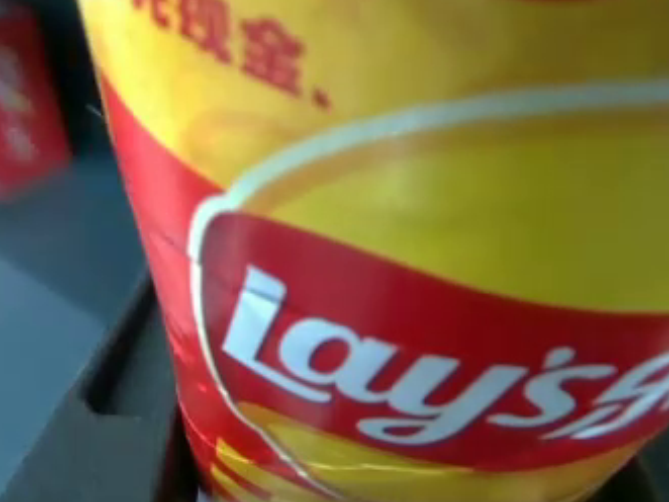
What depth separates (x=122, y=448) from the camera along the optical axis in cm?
7.8

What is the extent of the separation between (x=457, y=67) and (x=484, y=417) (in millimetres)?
34

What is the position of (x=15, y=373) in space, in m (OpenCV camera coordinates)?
(-0.212, 0.081, 0.436)

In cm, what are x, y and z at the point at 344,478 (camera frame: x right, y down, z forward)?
(0.1, 2.4, 7.0)

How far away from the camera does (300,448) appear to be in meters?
0.067

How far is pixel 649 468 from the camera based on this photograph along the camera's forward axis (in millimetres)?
78

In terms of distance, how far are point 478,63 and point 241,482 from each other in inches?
2.37

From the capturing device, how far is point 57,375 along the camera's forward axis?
1.428 ft

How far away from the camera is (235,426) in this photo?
69mm

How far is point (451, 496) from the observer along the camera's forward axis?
7.1cm

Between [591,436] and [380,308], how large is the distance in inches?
1.14

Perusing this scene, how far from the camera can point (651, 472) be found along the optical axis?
0.078m

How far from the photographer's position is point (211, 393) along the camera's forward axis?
66mm

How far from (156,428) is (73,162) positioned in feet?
1.871

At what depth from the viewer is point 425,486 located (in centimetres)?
6.9

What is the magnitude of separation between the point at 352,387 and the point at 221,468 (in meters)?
0.030

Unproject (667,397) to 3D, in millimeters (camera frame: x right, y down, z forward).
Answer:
(30, 13, 59)
